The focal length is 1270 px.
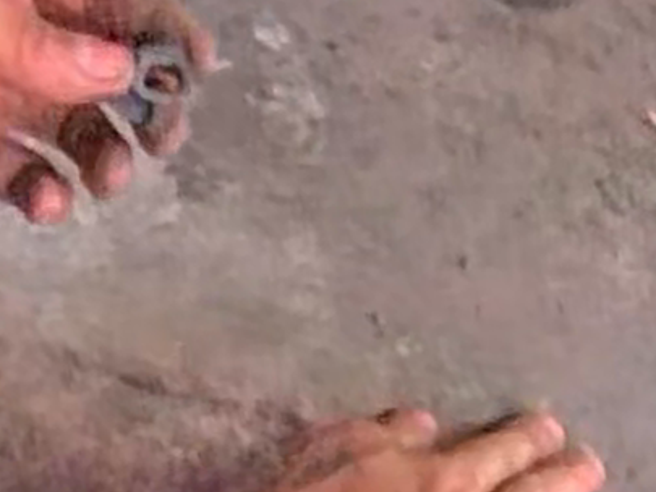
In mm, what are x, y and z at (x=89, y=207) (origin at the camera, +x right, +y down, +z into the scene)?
(-89, -14, 471)

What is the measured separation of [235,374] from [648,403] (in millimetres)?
148

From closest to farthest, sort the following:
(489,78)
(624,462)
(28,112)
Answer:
(28,112) → (624,462) → (489,78)

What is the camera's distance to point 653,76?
0.50 metres

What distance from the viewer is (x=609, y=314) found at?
46.1 cm

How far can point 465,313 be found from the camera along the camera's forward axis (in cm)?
45.7

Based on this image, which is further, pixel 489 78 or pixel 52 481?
pixel 489 78

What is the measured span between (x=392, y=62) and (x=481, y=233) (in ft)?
0.26

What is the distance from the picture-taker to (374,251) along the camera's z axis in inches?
18.30

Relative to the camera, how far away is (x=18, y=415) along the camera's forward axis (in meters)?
0.45

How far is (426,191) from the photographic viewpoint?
18.69 inches

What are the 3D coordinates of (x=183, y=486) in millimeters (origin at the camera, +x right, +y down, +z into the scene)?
(-51, 86, 447)

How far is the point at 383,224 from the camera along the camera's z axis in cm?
46.9

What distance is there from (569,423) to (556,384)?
1.4cm

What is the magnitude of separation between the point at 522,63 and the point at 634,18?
4.9cm

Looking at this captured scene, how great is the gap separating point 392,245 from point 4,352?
0.481 feet

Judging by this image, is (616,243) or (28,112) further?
(616,243)

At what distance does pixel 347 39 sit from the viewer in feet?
1.63

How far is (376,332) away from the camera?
454 millimetres

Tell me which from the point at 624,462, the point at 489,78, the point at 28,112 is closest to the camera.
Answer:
the point at 28,112

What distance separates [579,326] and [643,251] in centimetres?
4.0

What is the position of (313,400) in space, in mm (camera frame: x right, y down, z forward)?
(-5, 55, 451)
